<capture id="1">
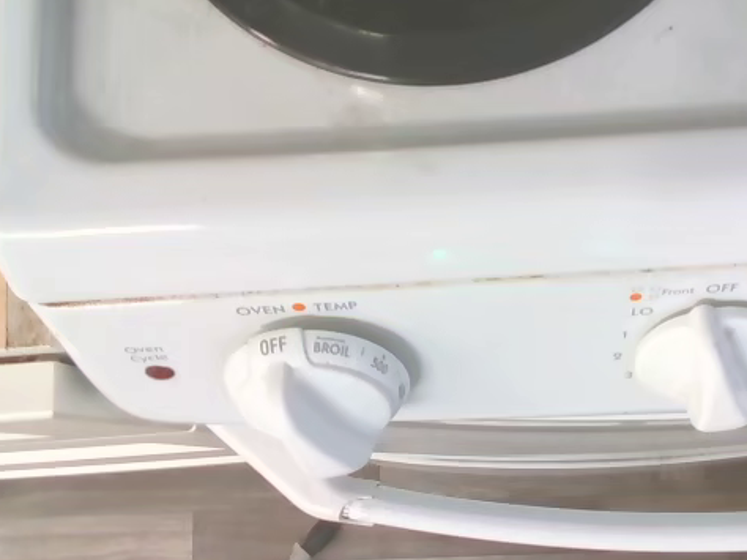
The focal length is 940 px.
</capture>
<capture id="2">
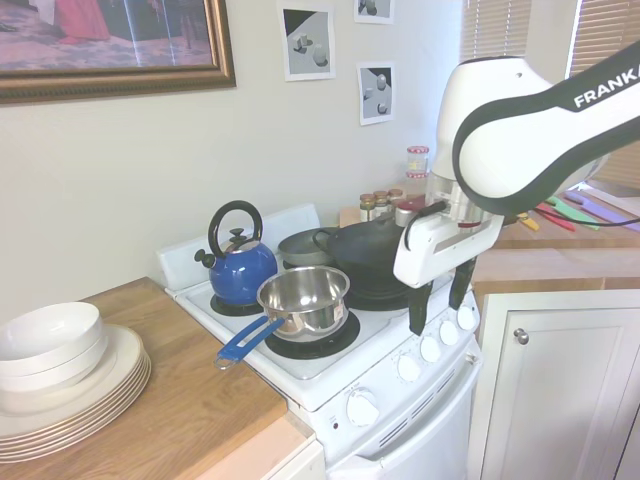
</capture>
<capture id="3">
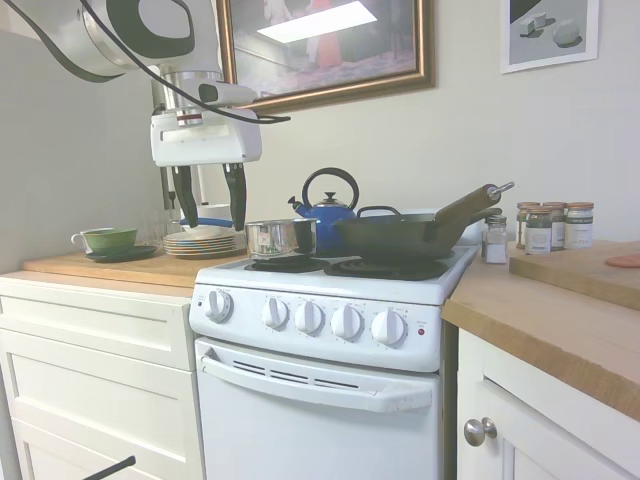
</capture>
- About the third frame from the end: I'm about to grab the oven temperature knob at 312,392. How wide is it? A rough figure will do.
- 2 inches
